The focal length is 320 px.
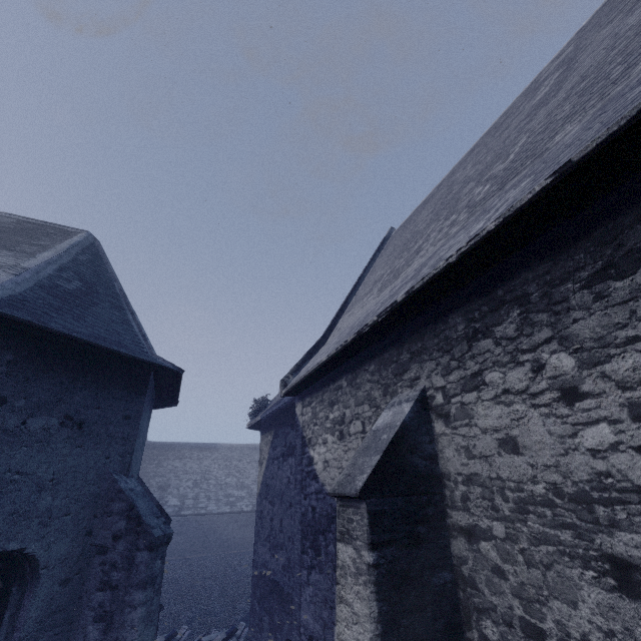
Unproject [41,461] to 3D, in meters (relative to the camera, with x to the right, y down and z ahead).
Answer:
(-4.62, 2.33, 5.30)

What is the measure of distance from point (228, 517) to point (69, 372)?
2730 cm

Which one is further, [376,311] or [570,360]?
[376,311]

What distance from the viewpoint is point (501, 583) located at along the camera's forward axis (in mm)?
2734

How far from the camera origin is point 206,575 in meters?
18.1

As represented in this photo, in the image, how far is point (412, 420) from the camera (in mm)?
3682

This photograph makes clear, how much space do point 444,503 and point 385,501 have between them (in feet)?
2.42

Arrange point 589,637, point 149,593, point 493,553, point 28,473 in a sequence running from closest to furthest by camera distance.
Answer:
point 589,637, point 493,553, point 28,473, point 149,593

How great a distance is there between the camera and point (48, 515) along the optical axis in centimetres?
523

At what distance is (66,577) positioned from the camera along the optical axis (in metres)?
5.26

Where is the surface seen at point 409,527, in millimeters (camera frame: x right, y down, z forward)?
(877, 2046, 3170)

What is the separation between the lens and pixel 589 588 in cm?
219

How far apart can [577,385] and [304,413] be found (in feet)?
19.1

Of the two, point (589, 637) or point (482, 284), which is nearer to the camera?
point (589, 637)

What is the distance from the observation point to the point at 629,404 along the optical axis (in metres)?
2.16

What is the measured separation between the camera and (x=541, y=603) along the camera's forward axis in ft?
7.99

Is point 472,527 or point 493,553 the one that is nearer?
point 493,553

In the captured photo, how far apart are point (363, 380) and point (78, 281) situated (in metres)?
6.91

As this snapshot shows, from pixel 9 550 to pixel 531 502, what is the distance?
22.8 ft

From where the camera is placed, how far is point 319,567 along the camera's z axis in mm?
5648

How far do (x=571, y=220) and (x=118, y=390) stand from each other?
7.83 meters

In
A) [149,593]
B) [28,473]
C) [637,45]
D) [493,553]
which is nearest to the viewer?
[493,553]

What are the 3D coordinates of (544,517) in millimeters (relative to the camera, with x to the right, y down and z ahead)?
(1757, 1545, 2516)
